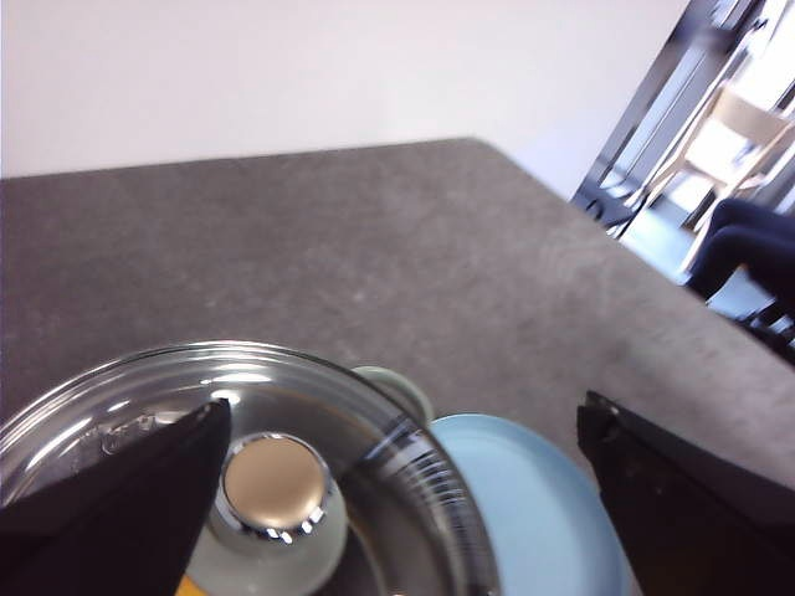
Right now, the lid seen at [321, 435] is 208 mm from the gripper tips.
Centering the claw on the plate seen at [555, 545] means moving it 121 mm right and 278 mm down.
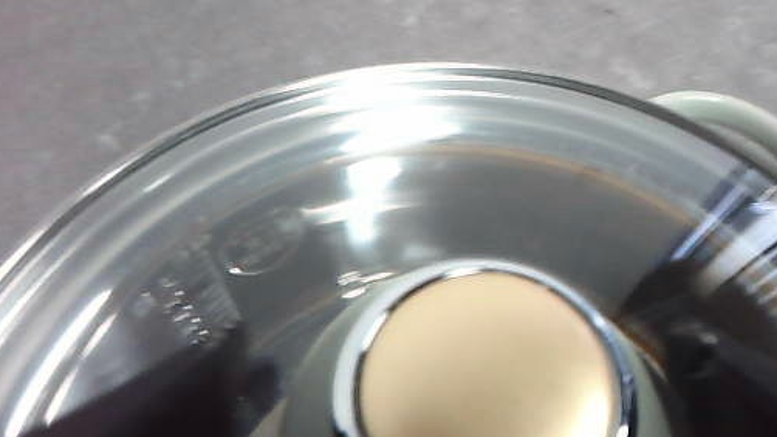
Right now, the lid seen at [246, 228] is 70 mm from the gripper tips.
